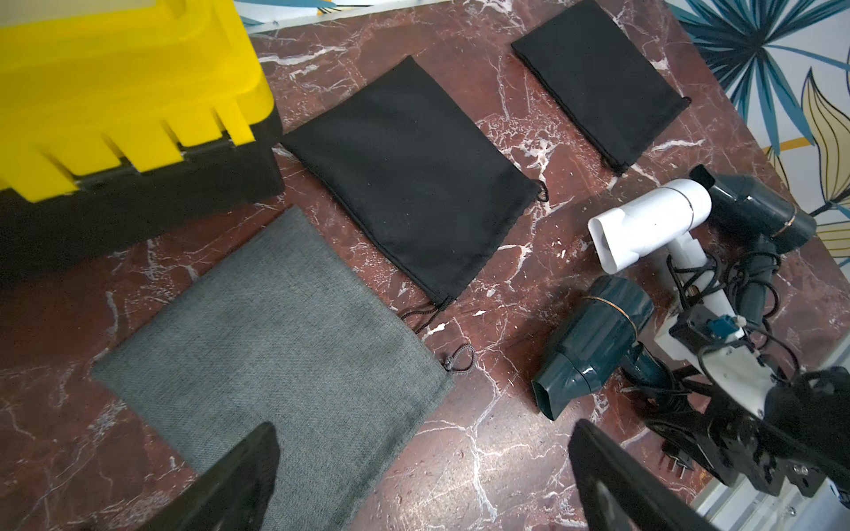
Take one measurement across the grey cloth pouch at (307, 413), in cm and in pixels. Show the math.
Real size: about 24.6 cm
Edges: (191, 287), (374, 486)
Apparent size = sqrt((374 - 191)^2 + (486 - 287)^2) = 270 px
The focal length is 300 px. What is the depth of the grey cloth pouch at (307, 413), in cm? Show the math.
Depth = focal length * real size / apparent size = 300 * 24.6 / 270 = 27.3 cm
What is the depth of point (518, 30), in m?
0.471
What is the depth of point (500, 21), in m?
0.466
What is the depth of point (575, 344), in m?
0.302
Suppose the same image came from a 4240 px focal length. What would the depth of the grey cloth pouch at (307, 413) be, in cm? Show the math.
Depth = focal length * real size / apparent size = 4240 * 24.6 / 270 = 386.3 cm
